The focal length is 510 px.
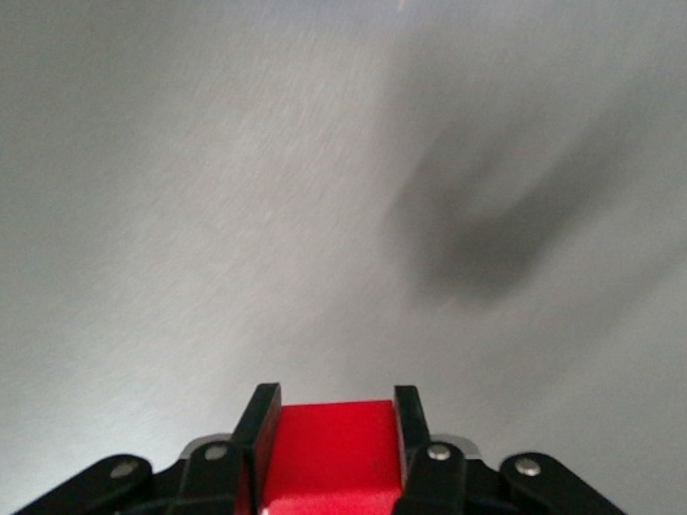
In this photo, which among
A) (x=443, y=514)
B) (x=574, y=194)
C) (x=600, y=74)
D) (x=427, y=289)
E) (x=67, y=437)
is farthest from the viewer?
(x=67, y=437)

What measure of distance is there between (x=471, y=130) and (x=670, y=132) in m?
0.07

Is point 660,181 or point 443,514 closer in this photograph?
point 443,514

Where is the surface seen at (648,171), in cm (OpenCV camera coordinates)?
(10.8, -3.1, 17.3)

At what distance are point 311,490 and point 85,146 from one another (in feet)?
0.51

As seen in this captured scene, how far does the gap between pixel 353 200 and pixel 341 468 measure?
0.324ft

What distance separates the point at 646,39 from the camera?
15.3cm

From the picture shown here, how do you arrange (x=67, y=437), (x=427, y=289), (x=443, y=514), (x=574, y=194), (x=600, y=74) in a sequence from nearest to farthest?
(x=443, y=514) < (x=600, y=74) < (x=574, y=194) < (x=427, y=289) < (x=67, y=437)

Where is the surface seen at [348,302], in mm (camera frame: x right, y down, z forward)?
(2, 19, 218)

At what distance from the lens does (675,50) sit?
15.3cm

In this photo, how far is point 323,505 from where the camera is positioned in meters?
0.13

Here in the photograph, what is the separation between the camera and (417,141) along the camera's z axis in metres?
0.18

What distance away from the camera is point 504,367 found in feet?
0.73

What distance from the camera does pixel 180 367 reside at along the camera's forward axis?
25.0 centimetres

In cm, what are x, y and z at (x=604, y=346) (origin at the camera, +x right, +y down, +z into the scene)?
(11.1, 3.8, 21.0)

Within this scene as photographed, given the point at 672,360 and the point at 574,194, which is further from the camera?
the point at 672,360

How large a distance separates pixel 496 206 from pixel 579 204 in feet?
0.10

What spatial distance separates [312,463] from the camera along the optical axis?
13.5cm

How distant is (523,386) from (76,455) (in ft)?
0.83

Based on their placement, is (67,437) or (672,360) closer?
(672,360)

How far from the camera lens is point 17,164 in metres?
0.21

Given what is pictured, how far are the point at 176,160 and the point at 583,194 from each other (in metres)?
0.15

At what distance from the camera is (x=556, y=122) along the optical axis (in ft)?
0.56
